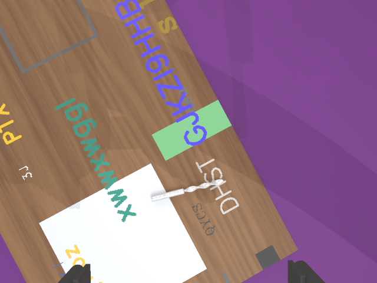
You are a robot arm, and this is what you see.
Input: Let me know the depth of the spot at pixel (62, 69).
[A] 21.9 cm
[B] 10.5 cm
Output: A
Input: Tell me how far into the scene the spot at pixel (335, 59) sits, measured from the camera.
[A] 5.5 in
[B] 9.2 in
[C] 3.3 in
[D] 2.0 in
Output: B
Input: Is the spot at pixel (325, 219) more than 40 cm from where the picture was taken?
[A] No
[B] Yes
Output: A
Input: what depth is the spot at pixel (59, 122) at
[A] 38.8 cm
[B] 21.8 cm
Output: B
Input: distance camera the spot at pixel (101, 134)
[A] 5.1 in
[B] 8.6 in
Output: B
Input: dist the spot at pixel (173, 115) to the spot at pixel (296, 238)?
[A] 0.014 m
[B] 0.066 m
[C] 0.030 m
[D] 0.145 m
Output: D
